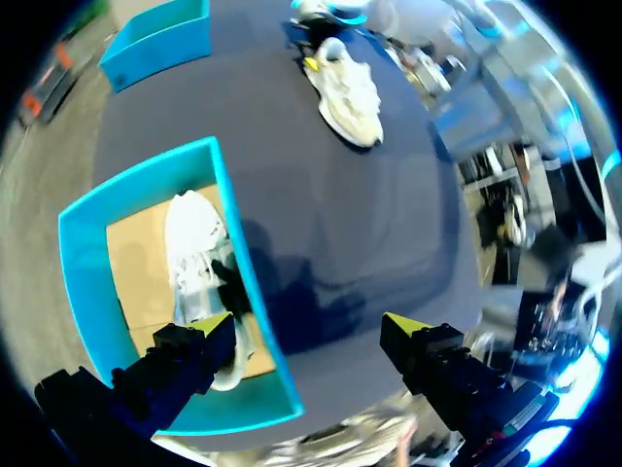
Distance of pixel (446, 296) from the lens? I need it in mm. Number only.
461
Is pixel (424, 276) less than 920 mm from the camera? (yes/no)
yes
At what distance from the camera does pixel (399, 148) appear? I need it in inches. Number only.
17.8
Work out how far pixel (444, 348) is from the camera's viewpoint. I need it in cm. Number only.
6.1
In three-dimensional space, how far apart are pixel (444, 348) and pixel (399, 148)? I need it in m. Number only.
0.508
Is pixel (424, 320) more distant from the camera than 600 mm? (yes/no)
no
